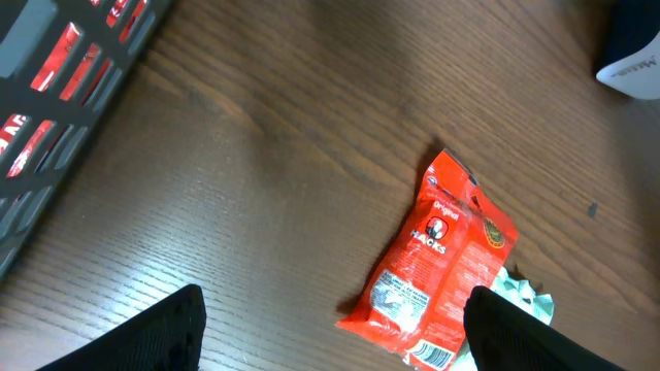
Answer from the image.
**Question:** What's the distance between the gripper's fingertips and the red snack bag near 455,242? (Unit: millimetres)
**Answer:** approximately 195mm

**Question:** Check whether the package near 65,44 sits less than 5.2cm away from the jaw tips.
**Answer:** no

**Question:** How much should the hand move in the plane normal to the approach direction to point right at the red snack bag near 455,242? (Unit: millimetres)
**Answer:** 97mm to the right and 84mm down

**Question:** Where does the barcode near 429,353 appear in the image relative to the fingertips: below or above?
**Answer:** below

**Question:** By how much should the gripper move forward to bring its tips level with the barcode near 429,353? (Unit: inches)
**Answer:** approximately 4.4in

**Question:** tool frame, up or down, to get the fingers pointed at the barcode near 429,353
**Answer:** down

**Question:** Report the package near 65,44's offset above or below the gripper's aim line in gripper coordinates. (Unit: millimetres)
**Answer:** 66mm up

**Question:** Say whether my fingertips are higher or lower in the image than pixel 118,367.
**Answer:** higher

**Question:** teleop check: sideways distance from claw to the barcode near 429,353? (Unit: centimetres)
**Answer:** 7.9cm to the right

